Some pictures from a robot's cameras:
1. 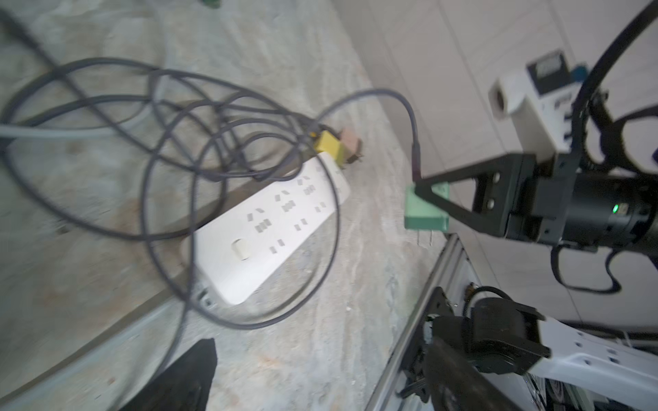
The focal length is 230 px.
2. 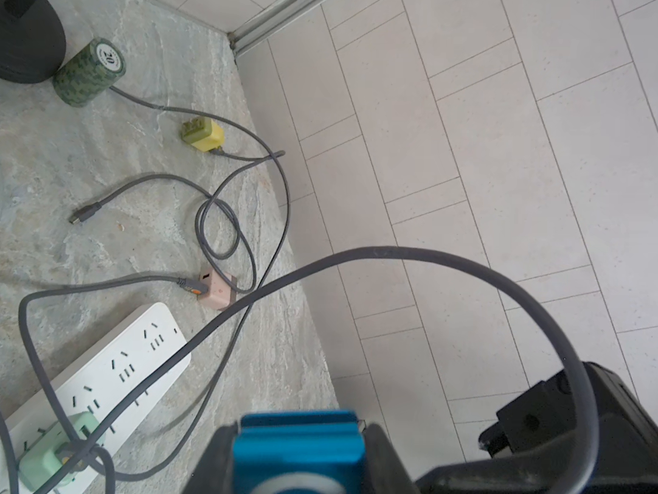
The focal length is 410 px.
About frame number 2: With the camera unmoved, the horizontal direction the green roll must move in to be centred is right.
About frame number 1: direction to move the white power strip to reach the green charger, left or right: right
